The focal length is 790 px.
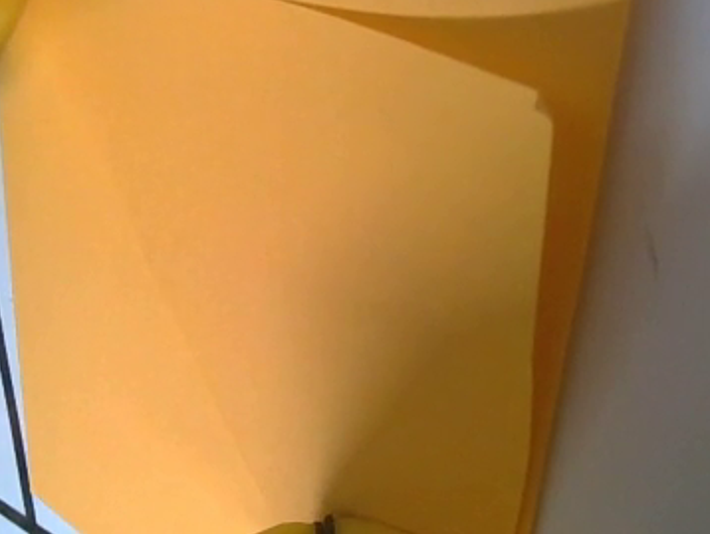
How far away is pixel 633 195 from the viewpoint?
62mm

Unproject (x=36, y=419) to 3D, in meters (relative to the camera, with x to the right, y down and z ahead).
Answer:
(-0.056, 0.027, 0.135)

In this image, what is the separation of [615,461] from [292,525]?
0.037 m

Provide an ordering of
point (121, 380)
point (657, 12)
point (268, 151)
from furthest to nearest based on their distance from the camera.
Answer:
1. point (121, 380)
2. point (268, 151)
3. point (657, 12)

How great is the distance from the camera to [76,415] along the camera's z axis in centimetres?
12.6

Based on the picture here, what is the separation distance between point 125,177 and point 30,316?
0.041 meters

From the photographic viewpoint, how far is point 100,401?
120 millimetres

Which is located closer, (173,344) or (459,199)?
(459,199)

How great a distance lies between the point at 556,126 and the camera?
0.065m

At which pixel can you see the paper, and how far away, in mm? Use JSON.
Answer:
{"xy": [314, 288], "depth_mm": 86}

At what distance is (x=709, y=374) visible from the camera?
62 mm

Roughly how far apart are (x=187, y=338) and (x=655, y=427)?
0.060 m

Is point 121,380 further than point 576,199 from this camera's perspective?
Yes

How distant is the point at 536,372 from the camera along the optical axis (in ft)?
0.234

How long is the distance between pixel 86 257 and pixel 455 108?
6.5cm

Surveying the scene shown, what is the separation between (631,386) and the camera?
66 mm

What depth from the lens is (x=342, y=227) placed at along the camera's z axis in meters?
0.081

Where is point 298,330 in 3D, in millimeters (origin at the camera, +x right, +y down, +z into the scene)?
(-7, 7, 89)
